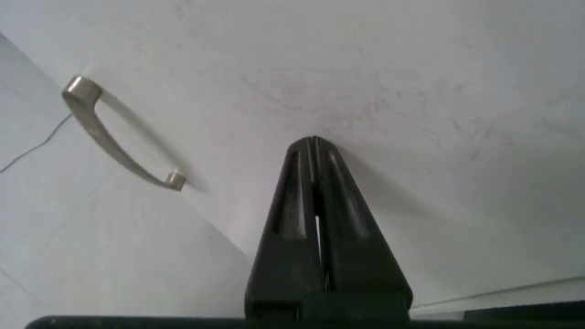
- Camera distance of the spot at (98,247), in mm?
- Its depth is about 985 millimetres.
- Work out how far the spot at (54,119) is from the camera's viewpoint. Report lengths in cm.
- Its depth is about 124.8 centimetres.
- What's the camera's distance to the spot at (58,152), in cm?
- 117.2 centimetres from the camera.
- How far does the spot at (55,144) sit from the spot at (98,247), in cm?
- 50.7 centimetres
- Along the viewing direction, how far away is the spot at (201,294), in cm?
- Around 87.5 centimetres.
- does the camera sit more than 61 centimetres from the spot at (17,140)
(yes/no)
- Yes
